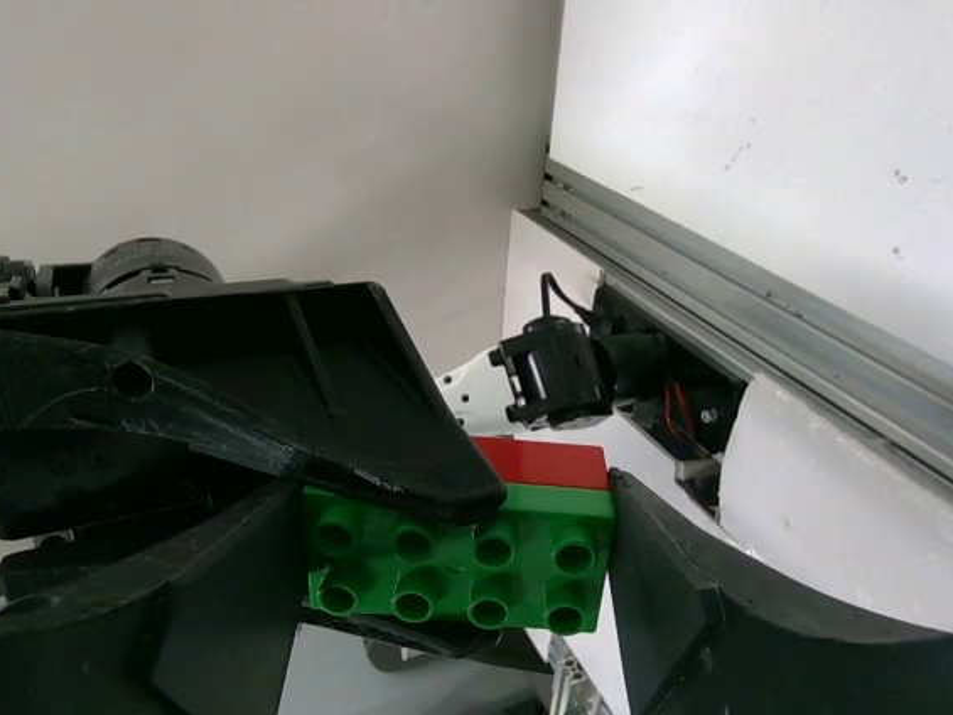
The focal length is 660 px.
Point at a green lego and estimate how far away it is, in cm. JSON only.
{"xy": [527, 569], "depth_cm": 13.4}
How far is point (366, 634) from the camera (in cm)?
15.1
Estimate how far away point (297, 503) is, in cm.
13.0
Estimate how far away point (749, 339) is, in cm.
49.6
